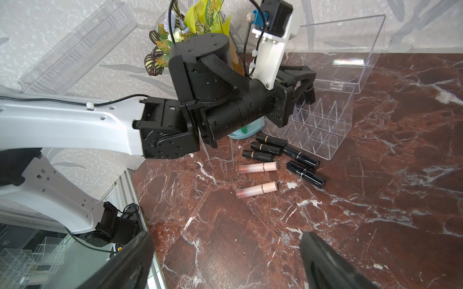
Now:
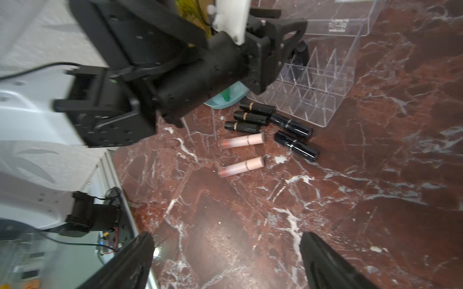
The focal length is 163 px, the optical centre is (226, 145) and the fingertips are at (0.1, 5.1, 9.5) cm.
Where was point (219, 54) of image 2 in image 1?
[253, 95]
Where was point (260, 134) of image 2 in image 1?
[274, 162]
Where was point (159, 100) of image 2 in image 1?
[206, 125]
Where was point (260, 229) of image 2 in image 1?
[274, 246]
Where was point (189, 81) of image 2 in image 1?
[230, 113]
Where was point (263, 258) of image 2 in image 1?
[277, 274]
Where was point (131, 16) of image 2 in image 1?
[207, 70]
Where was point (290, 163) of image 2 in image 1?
[300, 188]
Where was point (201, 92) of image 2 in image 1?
[237, 121]
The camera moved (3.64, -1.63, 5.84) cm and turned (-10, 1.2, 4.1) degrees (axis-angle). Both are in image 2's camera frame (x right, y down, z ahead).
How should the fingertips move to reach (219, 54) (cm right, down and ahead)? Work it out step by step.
Same point in image 1: (253, 95)
Lens distortion: small
With the camera's turn undone = (253, 95) rotated by (10, -1.2, -4.1) degrees = (246, 60)
Disparity in x = 246 - 219 = 27 px
Pixels from centre = 246 - 226 = 20 px
Depth = (focal length * move right - pixels from centre * move ahead) / disparity = (163 * 3.64 - 20 * 5.84) / 27 = (593.32 - 116.8) / 27 = 476.52 / 27 = 17.6 cm
Right of the camera ~ -0.8 cm
Down from the camera ~ -9.2 cm
From the fingertips = (right, down, depth) - fingertips = (-0.8, -9.2, 17.6) - (0.1, 5.1, 9.5) = (-0.9, -14.3, 8.1) cm
Would the fingertips close on that exact spot? no
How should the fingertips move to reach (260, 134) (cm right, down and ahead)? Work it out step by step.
Same point in image 1: (274, 162)
Lens distortion: small, but non-square pixels can throw off triangulation
Estimated depth ~ 31.0 cm
Right of the camera ~ 6.5 cm
Down from the camera ~ -1.9 cm
From the fingertips = (right, down, depth) - fingertips = (6.5, -1.9, 31.0) - (0.1, 5.1, 9.5) = (6.4, -7.0, 21.5) cm
Would the fingertips close on that exact spot? no
